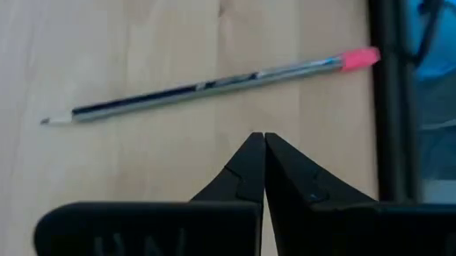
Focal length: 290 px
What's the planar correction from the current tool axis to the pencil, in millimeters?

left 21 millimetres, up 10 millimetres

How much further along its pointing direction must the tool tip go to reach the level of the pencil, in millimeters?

50 millimetres

